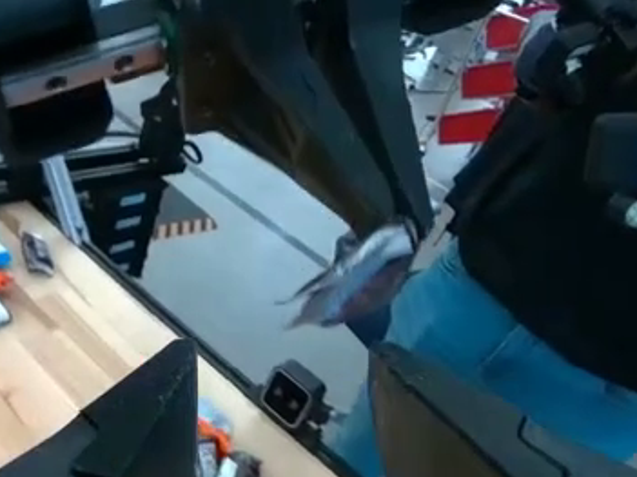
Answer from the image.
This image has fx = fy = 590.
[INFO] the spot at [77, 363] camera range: 504 millimeters.
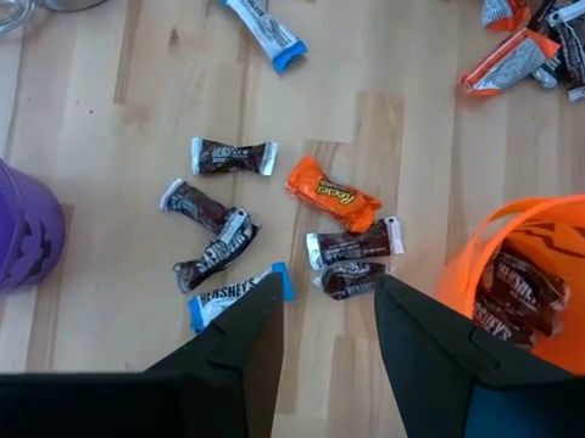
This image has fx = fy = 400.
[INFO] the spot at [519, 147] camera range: 340 millimeters.
